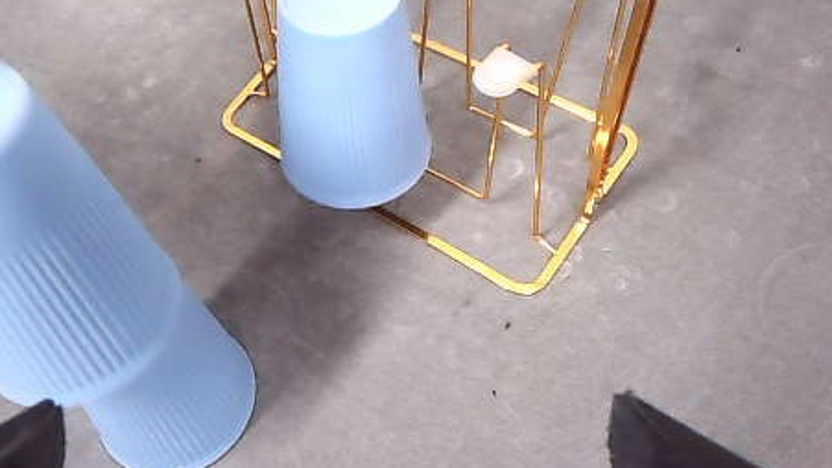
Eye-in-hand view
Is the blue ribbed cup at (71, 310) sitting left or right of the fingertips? left
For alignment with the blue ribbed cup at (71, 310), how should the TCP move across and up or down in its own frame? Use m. left by 0.092 / down by 0.060
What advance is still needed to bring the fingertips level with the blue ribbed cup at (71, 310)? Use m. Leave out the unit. 0.155
